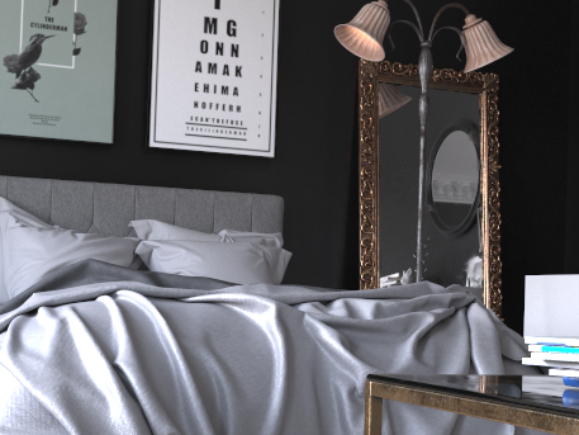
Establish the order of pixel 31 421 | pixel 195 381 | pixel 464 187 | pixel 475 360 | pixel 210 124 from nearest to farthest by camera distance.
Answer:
pixel 31 421
pixel 195 381
pixel 475 360
pixel 210 124
pixel 464 187

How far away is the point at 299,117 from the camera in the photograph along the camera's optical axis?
6821 millimetres

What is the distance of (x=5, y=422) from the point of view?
334 centimetres

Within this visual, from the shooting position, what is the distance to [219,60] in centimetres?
660

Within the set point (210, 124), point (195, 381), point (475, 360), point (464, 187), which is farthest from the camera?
point (464, 187)

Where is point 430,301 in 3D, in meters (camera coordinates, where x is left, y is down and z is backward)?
(-0.53, 0.32, -4.22)

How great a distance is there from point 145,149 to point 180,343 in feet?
9.68

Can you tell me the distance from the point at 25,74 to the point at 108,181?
2.41ft

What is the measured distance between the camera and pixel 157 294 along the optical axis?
3.97 m

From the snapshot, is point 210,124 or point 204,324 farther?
point 210,124

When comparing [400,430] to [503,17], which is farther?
[503,17]

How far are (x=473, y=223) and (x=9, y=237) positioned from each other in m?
2.94

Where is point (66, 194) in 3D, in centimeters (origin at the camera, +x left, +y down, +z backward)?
(121, -12, -611)

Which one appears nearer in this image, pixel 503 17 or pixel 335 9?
pixel 335 9

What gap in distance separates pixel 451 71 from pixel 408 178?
0.78 metres

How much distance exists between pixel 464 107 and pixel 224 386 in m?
4.03

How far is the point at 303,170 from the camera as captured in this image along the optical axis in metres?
6.81

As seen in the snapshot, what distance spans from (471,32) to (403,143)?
86 centimetres

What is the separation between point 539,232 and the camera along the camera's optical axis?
24.3ft

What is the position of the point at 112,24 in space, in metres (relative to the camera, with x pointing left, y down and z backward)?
(0.99, -1.08, -6.38)

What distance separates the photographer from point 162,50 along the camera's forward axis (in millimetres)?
6477

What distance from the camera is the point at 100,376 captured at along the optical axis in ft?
11.3

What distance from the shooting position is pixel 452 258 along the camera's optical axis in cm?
701
